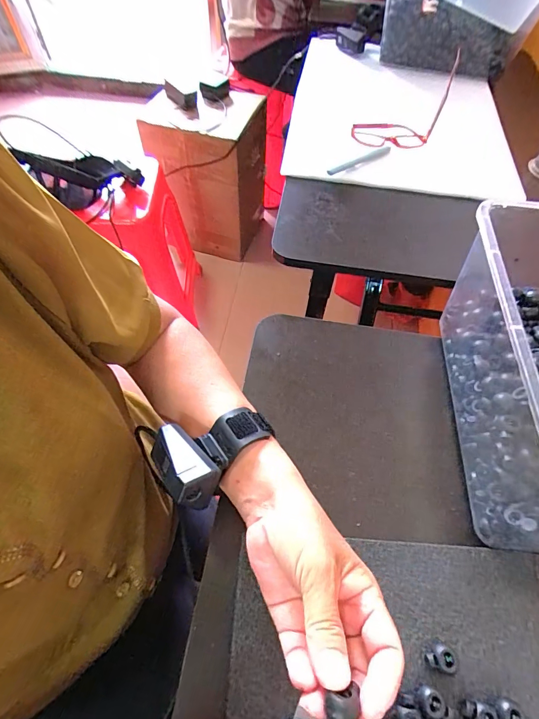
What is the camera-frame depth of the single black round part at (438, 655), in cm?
27.1
